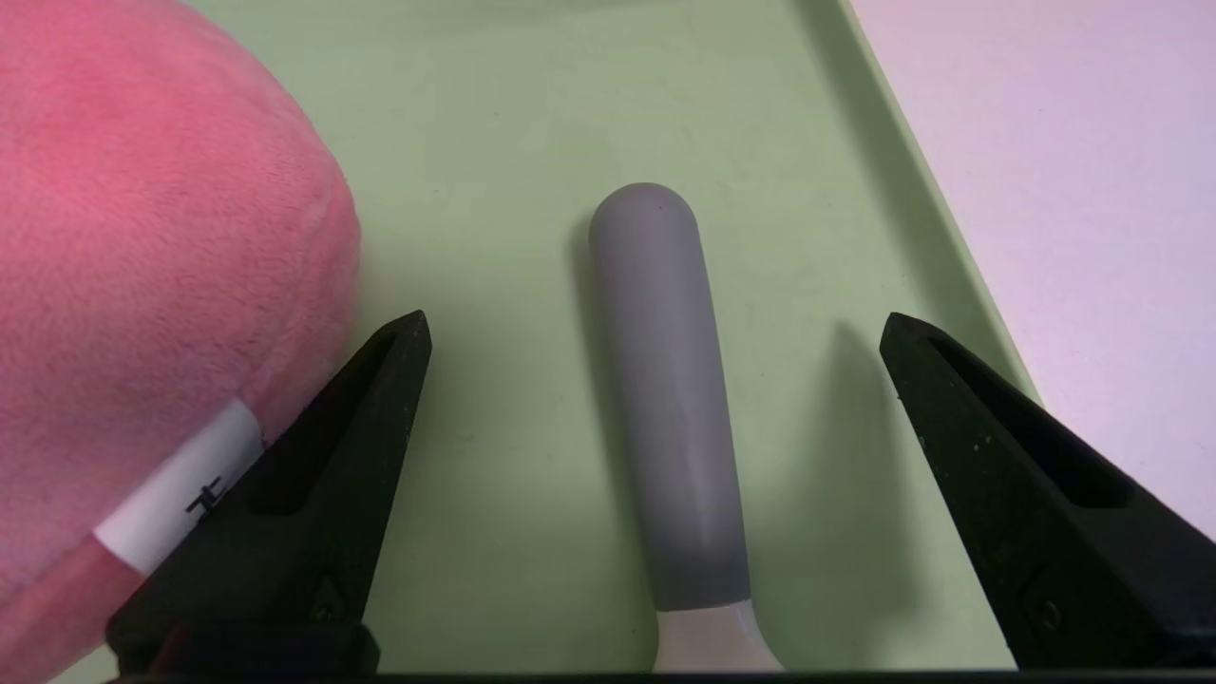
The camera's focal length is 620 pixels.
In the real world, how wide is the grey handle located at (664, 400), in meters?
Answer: 0.022 m
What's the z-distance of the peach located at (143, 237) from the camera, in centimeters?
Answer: 7.0 cm
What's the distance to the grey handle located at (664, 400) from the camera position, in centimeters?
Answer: 11.6 cm
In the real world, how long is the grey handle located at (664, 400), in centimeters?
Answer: 8.4 cm
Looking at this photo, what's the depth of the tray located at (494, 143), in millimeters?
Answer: 158 mm
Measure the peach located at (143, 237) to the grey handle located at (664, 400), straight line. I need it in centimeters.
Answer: 8.3 cm
